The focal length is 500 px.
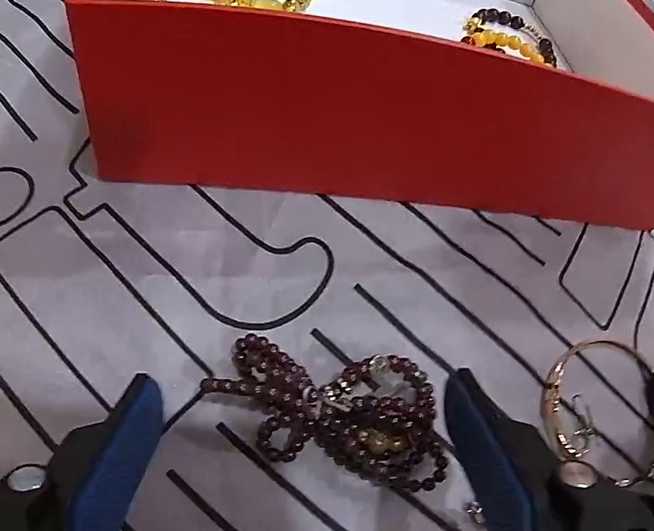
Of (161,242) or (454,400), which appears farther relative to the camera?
(161,242)

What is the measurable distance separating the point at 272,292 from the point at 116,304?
4.5 centimetres

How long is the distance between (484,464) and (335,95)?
0.093 m

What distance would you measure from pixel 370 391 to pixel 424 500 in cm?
3.5

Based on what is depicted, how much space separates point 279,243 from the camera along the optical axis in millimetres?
148

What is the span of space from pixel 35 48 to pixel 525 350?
22.2 cm

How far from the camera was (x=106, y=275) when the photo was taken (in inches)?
5.17

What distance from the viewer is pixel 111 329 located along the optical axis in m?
0.124

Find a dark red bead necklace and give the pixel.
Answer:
(357, 432)

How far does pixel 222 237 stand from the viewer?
0.145 m

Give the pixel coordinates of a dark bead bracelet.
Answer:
(510, 33)

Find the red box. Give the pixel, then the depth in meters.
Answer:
[381,126], 0.132 meters

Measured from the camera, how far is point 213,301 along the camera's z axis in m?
0.135

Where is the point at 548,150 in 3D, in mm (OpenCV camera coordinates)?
(70, -35, 142)

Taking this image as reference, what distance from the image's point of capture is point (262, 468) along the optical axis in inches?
4.63

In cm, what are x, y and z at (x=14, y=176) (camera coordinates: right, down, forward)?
(-10.3, -2.9, 13.9)

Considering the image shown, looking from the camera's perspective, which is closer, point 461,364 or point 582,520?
point 582,520

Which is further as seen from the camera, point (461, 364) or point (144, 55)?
point (461, 364)

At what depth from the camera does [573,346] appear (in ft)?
0.505

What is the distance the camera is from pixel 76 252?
0.132m
